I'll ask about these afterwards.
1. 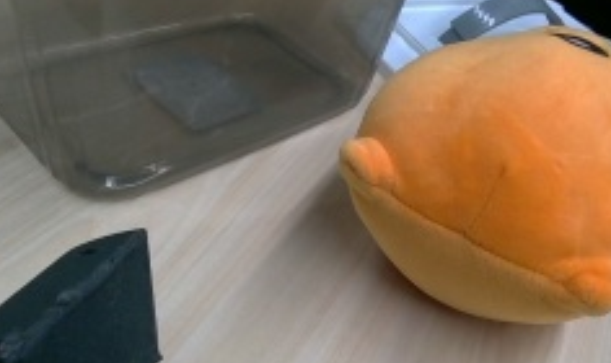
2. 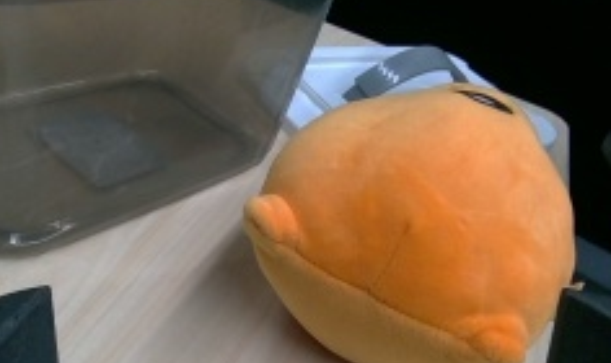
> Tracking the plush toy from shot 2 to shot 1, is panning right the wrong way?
no
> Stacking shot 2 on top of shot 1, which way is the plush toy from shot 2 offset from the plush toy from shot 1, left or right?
left
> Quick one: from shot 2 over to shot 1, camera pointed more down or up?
down
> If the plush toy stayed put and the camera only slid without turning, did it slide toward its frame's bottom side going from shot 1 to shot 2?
no
